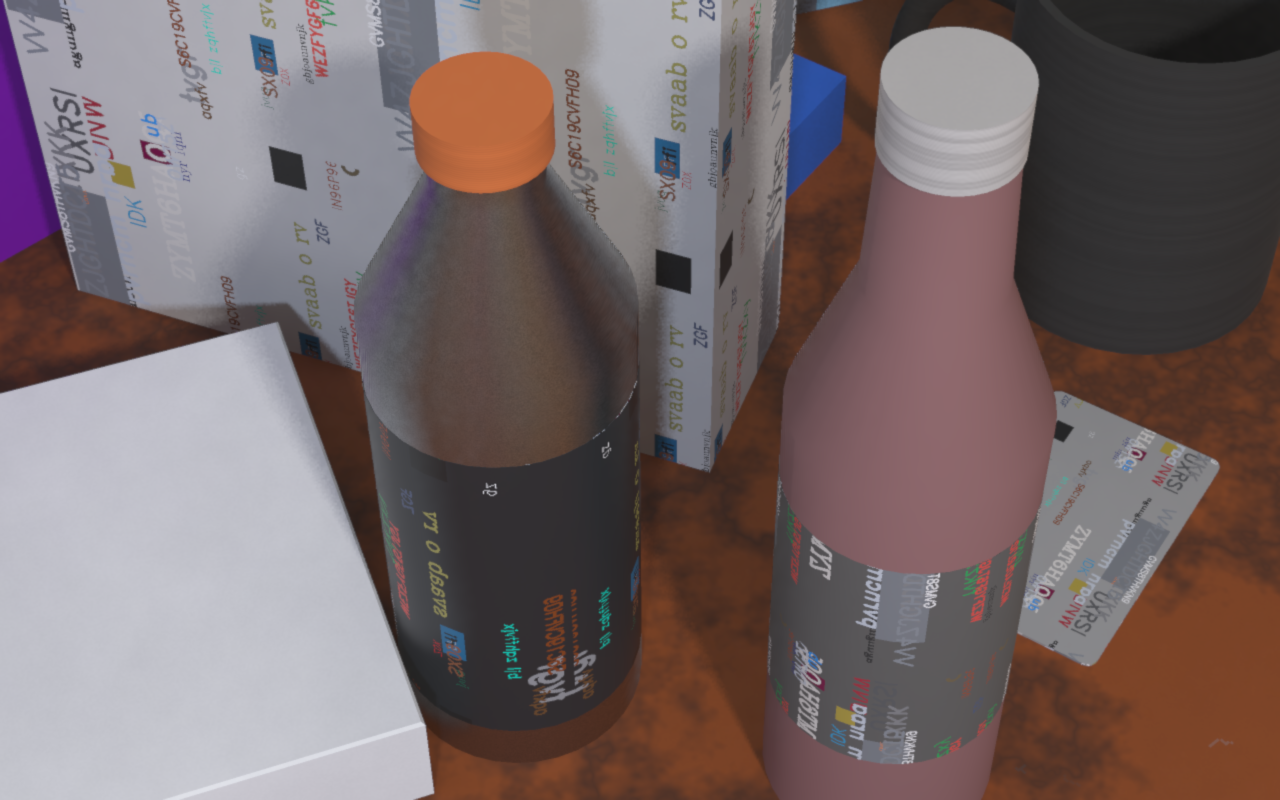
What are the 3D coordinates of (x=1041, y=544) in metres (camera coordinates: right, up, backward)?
(0.113, -0.041, -0.674)

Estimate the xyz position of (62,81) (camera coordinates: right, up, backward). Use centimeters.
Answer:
(-16.2, 9.0, -67.3)

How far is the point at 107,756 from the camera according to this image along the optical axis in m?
0.590

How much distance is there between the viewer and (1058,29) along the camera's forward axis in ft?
2.150

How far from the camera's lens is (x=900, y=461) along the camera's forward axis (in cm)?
50.2

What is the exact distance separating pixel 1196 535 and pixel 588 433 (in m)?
0.219

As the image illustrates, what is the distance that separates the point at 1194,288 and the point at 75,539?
328 millimetres

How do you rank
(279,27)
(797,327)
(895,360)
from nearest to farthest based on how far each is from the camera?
(895,360) → (279,27) → (797,327)

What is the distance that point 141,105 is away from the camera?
668 millimetres

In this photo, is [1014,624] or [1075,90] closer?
[1014,624]

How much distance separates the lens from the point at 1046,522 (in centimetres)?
67.9

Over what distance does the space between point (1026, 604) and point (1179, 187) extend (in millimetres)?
125

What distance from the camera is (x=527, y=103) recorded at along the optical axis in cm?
49.8

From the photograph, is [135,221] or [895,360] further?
[135,221]

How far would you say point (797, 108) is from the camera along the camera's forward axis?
2.481 feet

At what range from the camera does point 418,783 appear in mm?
615

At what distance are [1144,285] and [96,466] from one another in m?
0.304

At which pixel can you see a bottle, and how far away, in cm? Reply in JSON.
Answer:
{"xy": [504, 426], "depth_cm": 52.8}
